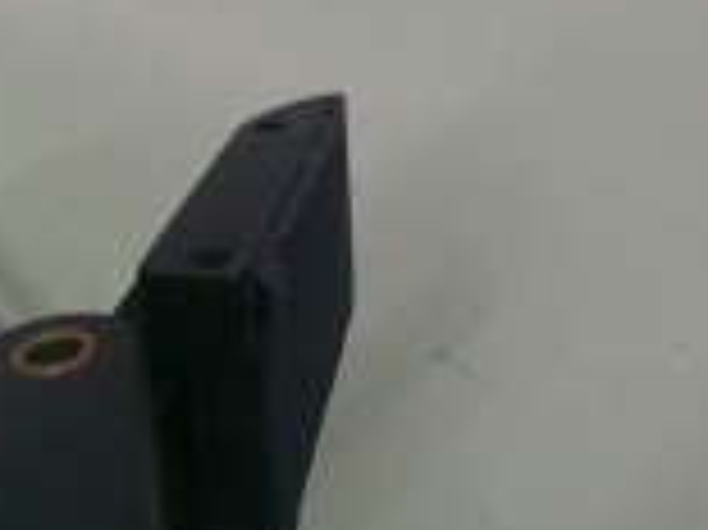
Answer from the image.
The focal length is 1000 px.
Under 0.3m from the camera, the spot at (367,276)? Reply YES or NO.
YES.
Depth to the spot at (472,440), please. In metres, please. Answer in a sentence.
The spot at (472,440) sits 0.144m from the camera.
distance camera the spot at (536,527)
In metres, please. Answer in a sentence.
The distance from the camera to the spot at (536,527) is 0.141m.
